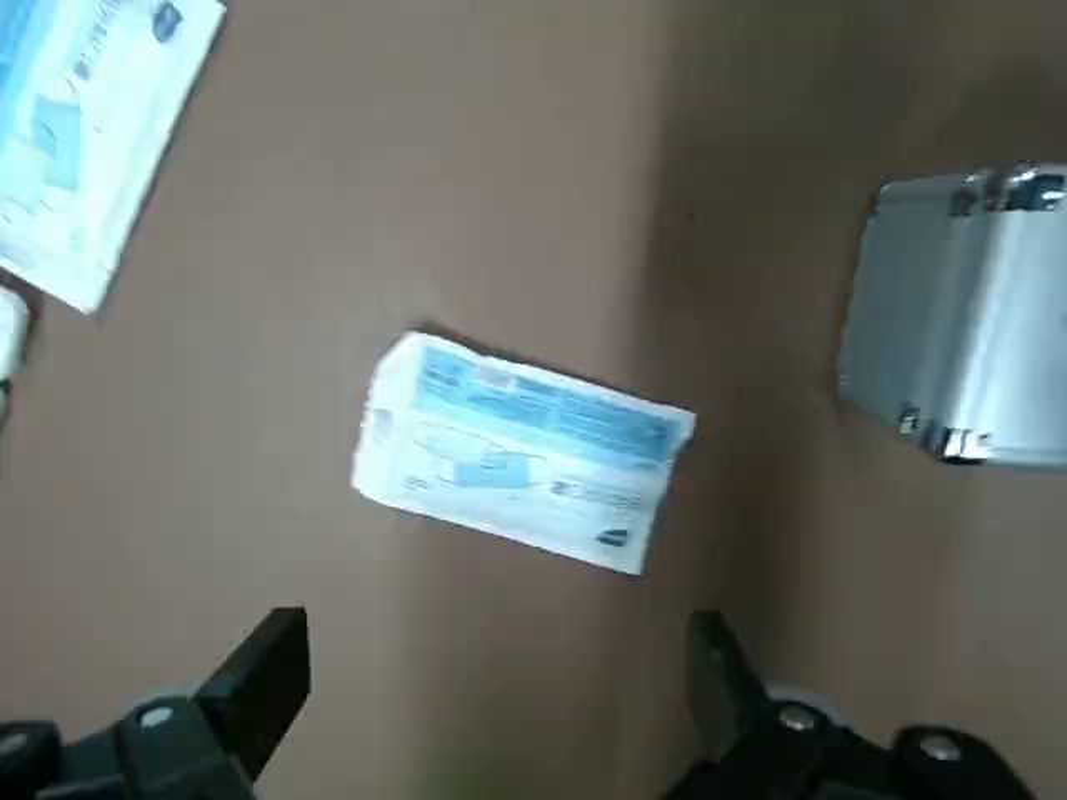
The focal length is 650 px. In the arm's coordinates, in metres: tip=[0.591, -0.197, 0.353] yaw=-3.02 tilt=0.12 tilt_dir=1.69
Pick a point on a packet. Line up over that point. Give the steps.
Packet: pixel (524, 449)
Where the gripper would land: (532, 366)
Gap right in the picture ≈ -0.007 m
Gap up in the picture ≈ -0.065 m
Picture right, in the arm's axes = (cos(yaw), sin(yaw)) = (cos(-3.02), sin(-3.02)) = (-0.993, -0.121)
Picture up, in the arm's axes = (-sin(yaw), cos(yaw)) = (0.121, -0.993)
Move = gap right × picture right + gap up × picture up = -0.007 × (-0.993, -0.121) + (-0.065) × (0.121, -0.993) = (-0.001, 0.065) m
New position = tip + move = (0.591, -0.197) + (-0.001, 0.065) = (0.590, -0.132) m
Length of the move = √((-0.001)² + 0.065²) = 0.065 m
Lined up to begin with (within 0.02 m)? 0.065 ≥ 0.02, so no
